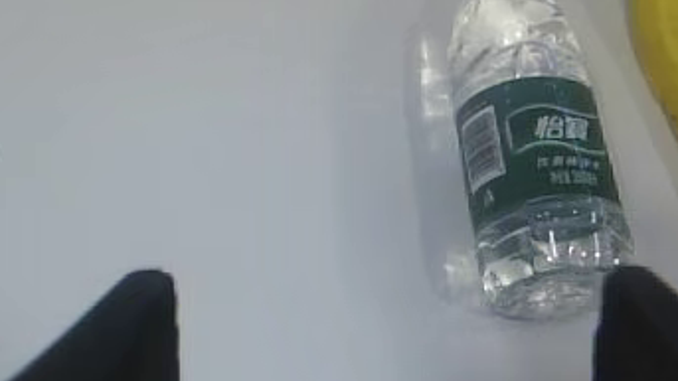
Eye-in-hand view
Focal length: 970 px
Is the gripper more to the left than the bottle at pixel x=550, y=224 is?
yes

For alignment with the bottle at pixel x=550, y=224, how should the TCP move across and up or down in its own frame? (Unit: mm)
right: 63 millimetres, down: 105 millimetres

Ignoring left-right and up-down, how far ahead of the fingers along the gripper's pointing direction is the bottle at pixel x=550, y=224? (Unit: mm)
215 millimetres

